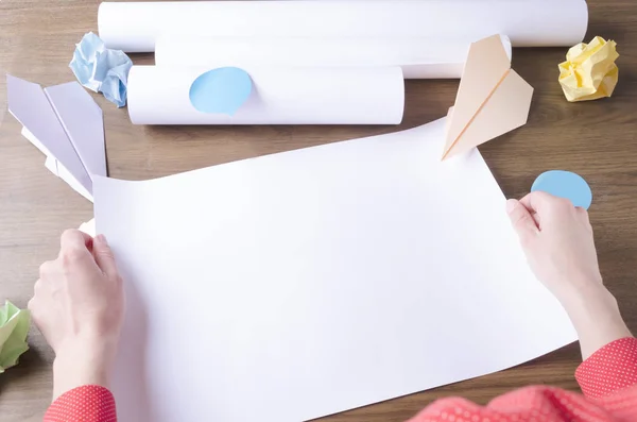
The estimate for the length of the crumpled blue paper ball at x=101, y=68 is 0.086m.
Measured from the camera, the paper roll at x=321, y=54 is 0.982m away.
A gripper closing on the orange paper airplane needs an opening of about 0.082m.
